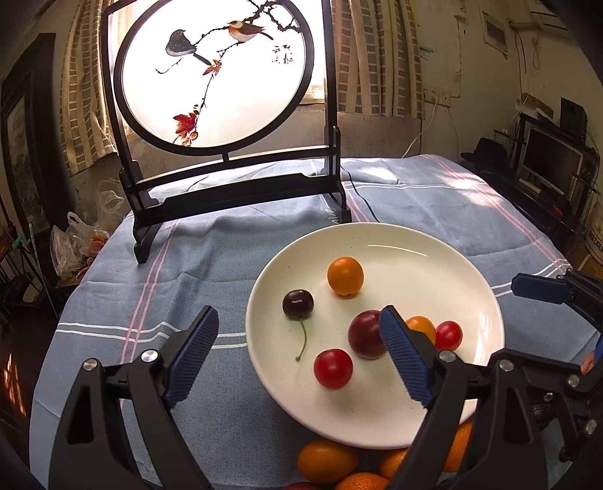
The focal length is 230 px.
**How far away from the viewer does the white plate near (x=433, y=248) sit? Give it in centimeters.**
25.7 cm

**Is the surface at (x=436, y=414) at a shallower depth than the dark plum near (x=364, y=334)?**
yes

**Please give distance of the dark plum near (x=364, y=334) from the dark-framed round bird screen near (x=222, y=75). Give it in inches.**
14.1 in

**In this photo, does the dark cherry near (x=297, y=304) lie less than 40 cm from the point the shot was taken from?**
yes

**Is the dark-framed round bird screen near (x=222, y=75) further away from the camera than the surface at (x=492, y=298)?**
yes

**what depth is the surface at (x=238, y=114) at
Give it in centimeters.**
29.1 cm

